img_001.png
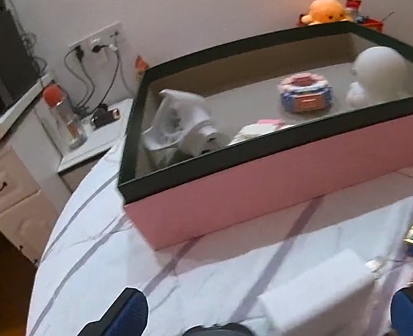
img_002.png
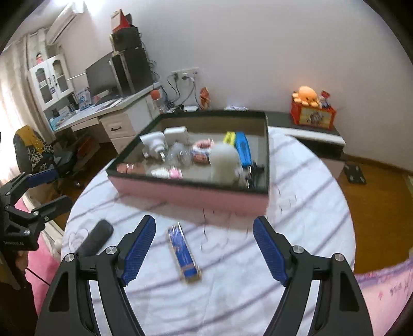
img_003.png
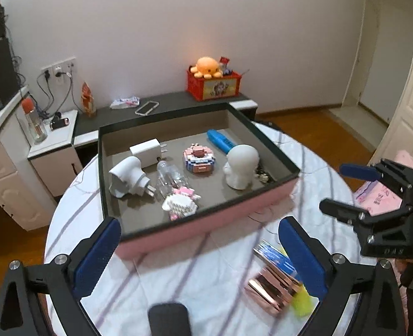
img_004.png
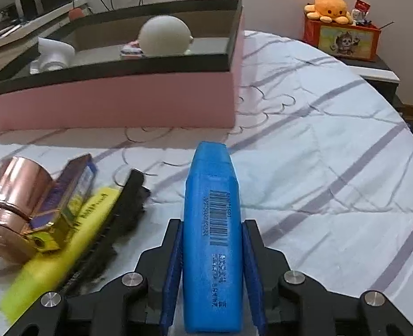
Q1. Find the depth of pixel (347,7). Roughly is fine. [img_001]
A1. about 115 cm

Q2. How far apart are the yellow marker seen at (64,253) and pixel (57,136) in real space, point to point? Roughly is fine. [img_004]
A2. about 14 cm

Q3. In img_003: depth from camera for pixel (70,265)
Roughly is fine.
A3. about 6 cm

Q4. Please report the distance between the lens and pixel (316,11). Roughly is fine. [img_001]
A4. about 103 cm

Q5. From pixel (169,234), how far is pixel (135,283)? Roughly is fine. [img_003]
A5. about 8 cm

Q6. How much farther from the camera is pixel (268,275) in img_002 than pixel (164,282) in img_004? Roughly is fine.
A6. 7 cm

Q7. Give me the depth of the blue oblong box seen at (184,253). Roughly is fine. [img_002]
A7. about 18 cm

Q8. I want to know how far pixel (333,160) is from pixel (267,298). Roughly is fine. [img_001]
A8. about 11 cm

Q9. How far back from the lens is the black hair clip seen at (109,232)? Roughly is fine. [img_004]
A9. about 13 cm

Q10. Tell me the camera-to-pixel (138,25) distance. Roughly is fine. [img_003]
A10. about 88 cm

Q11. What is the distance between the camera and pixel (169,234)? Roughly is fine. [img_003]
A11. about 21 cm

